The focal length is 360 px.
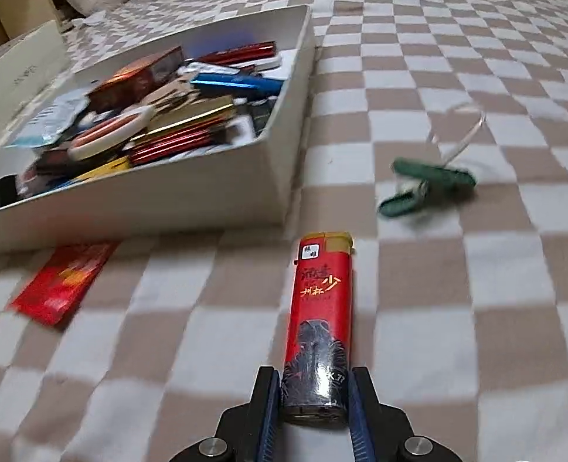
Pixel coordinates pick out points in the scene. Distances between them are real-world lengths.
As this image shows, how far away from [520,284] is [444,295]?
3.6 cm

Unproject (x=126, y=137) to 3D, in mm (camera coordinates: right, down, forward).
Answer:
(-98, -61, 207)

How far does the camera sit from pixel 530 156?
0.179m

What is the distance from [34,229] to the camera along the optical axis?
199 millimetres

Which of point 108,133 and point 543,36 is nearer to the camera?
point 108,133

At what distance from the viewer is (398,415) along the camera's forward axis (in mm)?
83

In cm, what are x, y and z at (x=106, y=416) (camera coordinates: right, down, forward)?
(-7.6, 7.4, 12.4)

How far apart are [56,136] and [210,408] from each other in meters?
0.279

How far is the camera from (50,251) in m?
0.215

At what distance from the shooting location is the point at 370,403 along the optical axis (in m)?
0.089

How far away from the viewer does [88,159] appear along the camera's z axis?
0.721ft

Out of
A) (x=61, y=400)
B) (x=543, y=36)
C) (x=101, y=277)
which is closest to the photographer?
(x=61, y=400)

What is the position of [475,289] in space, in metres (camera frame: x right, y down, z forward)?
(0.078, 0.022, 0.131)

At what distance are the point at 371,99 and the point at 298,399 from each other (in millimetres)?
216

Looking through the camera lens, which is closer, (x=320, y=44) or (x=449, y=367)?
(x=449, y=367)

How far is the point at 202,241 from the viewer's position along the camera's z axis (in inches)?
7.22

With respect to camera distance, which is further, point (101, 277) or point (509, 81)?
point (509, 81)

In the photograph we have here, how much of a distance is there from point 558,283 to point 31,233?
30.2 cm

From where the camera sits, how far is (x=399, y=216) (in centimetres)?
16.7

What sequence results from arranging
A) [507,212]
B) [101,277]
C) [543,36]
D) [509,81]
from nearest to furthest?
[507,212] → [101,277] → [509,81] → [543,36]

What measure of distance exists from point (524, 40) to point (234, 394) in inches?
17.81

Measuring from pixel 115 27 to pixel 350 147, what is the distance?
78.7cm

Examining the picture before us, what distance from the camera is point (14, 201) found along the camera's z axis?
25.7cm
